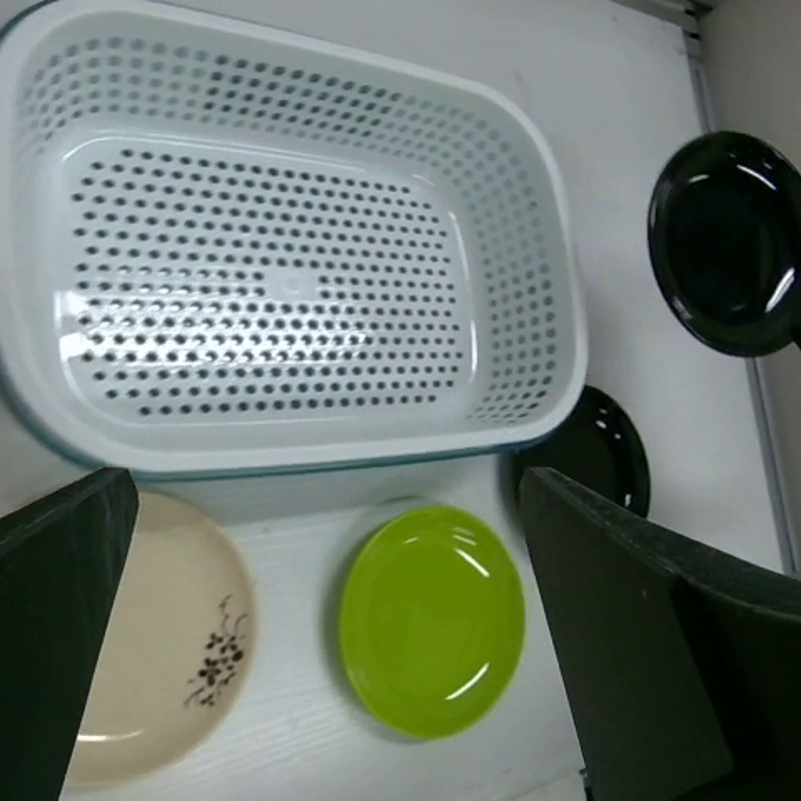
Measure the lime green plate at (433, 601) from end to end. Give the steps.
Physical span: about 15.1 cm
Edges: (431, 508), (431, 736)
Apparent span = 736 - 508 = 228 px
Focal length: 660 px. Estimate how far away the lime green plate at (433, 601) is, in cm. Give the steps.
Depth = focal length * physical span / apparent span = 660 * 15.1 / 228 = 43.7 cm
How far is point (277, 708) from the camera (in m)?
0.399
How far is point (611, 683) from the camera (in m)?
0.101
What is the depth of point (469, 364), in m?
0.496
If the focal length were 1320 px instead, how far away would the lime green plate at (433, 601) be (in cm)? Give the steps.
Depth = focal length * physical span / apparent span = 1320 * 15.1 / 228 = 87.4 cm
